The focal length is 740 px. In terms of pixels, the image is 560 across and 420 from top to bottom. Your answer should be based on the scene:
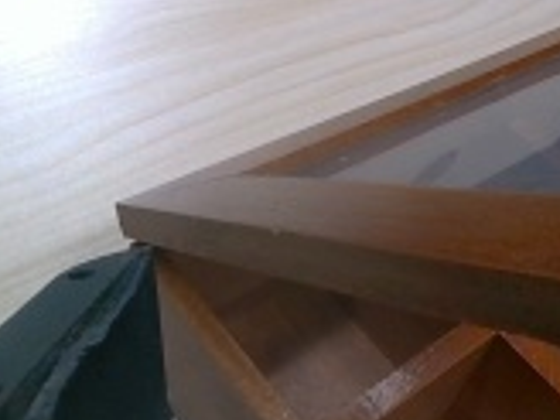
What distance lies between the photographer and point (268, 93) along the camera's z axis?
30.9cm

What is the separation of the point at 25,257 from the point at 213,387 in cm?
9.6

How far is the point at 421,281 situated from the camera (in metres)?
0.094

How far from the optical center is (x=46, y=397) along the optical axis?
72 mm

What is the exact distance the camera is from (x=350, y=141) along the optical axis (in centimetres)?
21.9

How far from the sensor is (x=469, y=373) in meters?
0.193

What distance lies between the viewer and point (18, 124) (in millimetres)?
276

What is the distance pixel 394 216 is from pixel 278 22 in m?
0.248

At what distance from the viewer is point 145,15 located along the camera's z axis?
1.083 ft

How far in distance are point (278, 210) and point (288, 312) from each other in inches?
3.96

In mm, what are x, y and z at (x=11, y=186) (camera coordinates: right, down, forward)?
(-88, -8, 258)

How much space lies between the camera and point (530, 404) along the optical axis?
0.180 m

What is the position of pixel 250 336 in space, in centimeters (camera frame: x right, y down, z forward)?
(-0.8, 3.9, 22.8)

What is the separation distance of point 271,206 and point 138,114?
0.155 meters

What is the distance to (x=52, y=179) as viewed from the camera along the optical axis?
0.262 metres

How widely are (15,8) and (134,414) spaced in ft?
0.885

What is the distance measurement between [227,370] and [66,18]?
210 mm

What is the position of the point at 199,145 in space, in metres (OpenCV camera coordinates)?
(-0.029, -0.024, 0.283)
